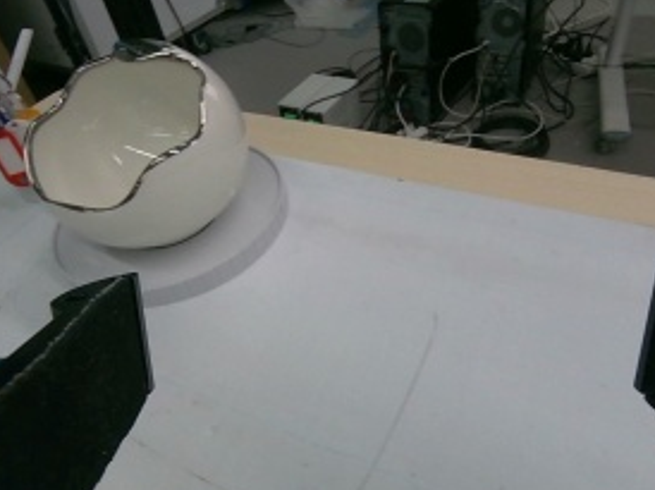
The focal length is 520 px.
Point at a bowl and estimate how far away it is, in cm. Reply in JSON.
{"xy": [132, 149], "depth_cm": 37.0}
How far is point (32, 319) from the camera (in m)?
0.333
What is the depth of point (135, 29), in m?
1.239
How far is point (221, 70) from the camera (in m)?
2.125
